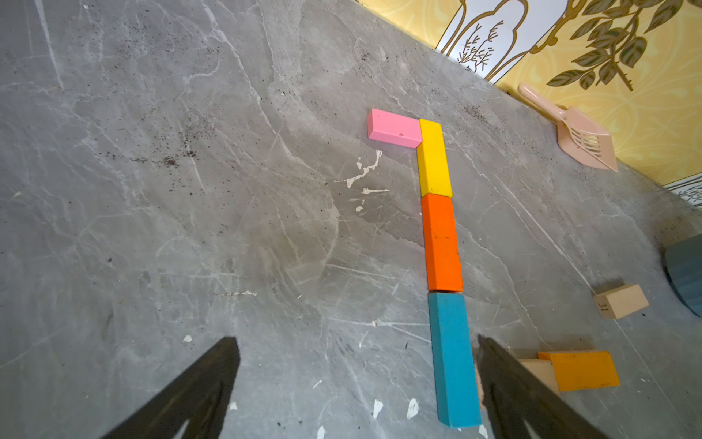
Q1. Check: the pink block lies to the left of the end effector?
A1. No.

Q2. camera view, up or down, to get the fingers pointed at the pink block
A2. Up.

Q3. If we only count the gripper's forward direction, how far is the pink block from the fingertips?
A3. 21.5 cm.

